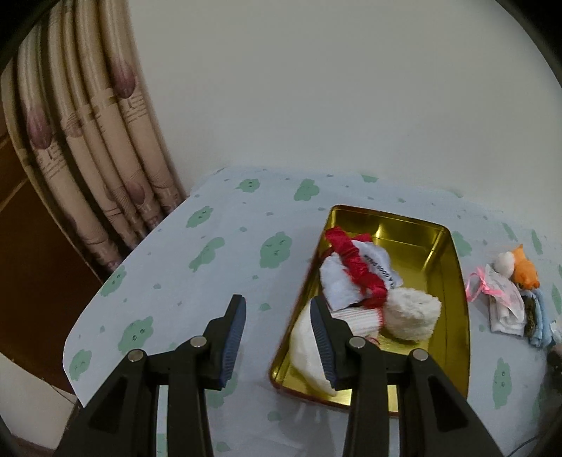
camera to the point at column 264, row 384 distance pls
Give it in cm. 17.2 cm
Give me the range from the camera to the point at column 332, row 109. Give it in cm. 35.2 cm
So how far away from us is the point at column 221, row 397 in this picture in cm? 16.2 cm
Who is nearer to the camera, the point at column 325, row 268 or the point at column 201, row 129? The point at column 325, row 268
